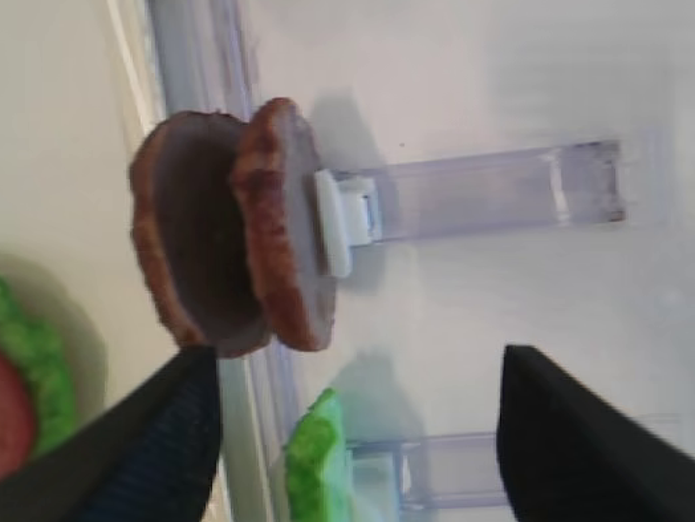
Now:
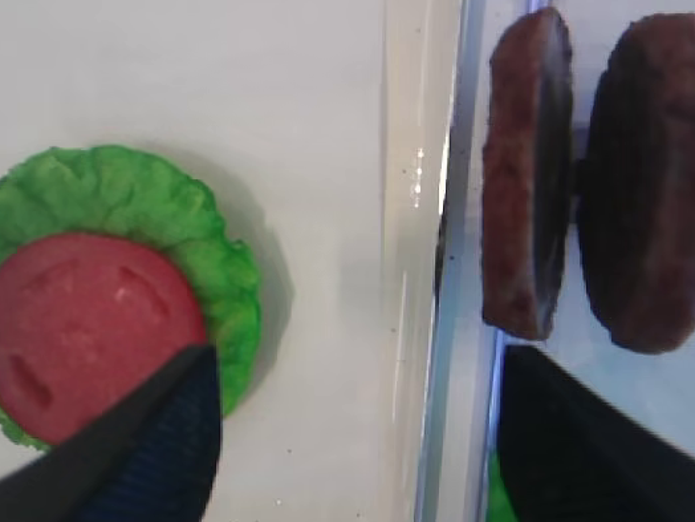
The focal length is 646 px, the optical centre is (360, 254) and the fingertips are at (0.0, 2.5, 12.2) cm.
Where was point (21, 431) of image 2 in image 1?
out of view
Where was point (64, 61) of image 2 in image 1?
out of view
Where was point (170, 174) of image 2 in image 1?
out of view
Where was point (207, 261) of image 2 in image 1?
[17, 337]
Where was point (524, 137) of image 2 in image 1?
[148, 220]
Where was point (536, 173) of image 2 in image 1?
[167, 242]
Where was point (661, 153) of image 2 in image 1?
[241, 214]
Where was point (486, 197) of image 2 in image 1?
[141, 265]
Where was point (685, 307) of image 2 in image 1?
[291, 318]
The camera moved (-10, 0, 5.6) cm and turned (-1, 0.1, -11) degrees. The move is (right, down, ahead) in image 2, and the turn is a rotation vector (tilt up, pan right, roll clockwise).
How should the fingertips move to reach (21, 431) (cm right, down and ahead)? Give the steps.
In image 1: out of view, so can't triangulate
Depth ≈ 24.5 cm
Right of the camera ≈ -12.7 cm
Down from the camera ≈ 6.6 cm
From the fingertips = (right, down, depth) - fingertips = (-12.7, 6.6, 24.5) - (0.0, 2.5, 12.2) = (-12.7, 4.1, 12.3) cm
Would the fingertips close on that exact spot? no
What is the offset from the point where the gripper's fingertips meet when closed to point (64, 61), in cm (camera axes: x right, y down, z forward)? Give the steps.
In image 1: out of view, so can't triangulate
Depth ≈ 24.6 cm
Right of the camera = (x - centre x) · depth / focal length = (64 - 360) · 24.6 / 646 = -11.3 cm
Down from the camera = (y - centre y) · depth / focal length = (61 - 254) · 24.6 / 646 = -7.3 cm
From the fingertips = (right, down, depth) - fingertips = (-11.3, -7.3, 24.6) - (0.0, 2.5, 12.2) = (-11.3, -9.8, 12.4) cm
Would the fingertips close on that exact spot? no
